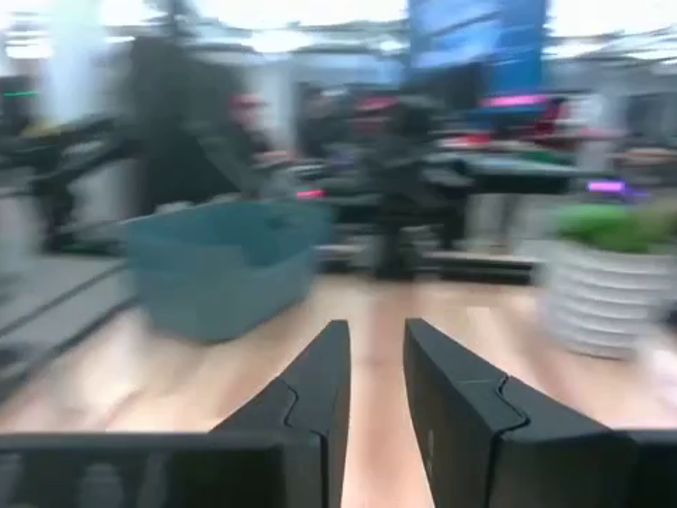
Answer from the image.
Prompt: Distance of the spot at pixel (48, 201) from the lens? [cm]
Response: ~80.3 cm

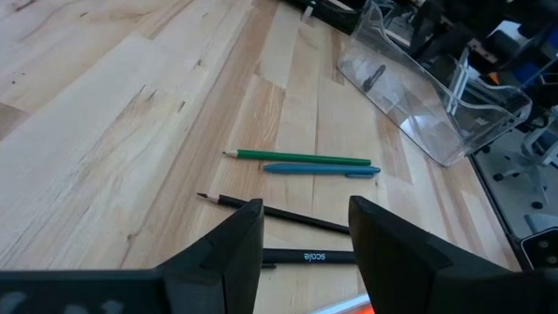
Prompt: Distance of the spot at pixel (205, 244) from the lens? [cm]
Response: ~6.9 cm

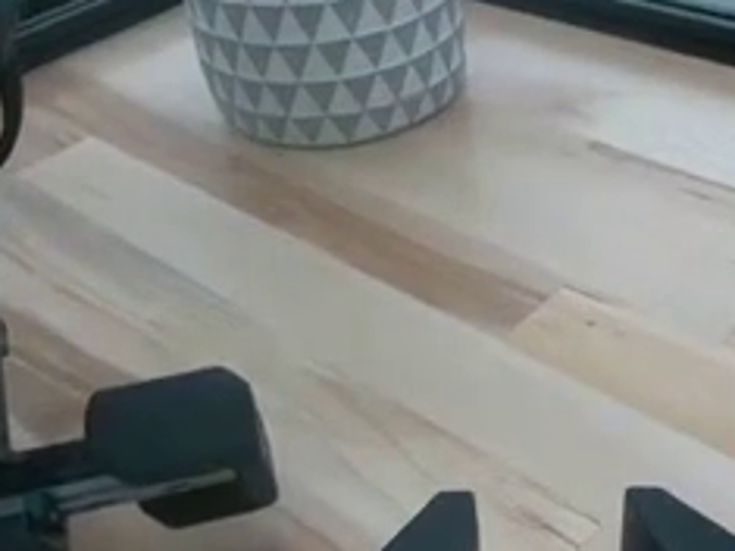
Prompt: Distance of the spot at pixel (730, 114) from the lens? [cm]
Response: ~46.4 cm

